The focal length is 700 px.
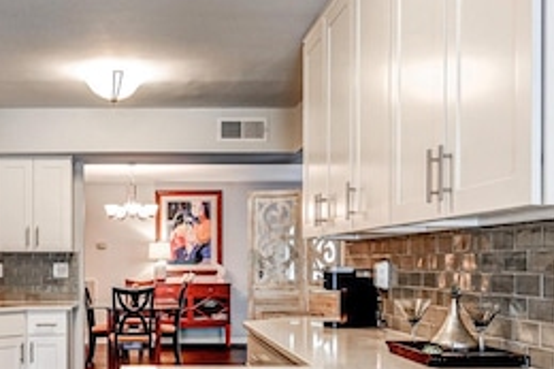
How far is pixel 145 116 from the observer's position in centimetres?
523

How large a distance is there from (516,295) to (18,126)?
398 centimetres

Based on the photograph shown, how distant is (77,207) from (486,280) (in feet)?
12.3

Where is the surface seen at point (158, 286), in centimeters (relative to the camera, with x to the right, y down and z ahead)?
(-161, 138, 928)

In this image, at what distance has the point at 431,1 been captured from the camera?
6.86 ft

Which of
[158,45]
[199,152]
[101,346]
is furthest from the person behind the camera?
[101,346]

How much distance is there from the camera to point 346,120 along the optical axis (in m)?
2.91

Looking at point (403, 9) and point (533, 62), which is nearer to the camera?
point (533, 62)

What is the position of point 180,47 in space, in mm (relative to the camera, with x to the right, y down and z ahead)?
(-546, -743, 3900)

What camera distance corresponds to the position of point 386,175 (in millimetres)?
2416

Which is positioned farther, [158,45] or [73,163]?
[73,163]

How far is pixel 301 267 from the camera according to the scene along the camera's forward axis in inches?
350

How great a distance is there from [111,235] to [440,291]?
25.3ft

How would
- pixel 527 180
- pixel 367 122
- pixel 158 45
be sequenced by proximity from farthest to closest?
pixel 158 45, pixel 367 122, pixel 527 180

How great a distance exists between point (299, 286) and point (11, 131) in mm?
4643

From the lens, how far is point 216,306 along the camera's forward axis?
9320mm

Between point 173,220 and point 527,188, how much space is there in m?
8.56

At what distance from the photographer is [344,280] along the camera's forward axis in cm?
360

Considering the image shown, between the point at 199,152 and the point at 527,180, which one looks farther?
the point at 199,152

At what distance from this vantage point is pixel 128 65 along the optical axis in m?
4.16

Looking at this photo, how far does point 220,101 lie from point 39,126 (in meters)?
1.38

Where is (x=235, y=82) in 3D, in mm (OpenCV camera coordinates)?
(-291, -655, 4653)

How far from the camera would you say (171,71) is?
4.34 meters
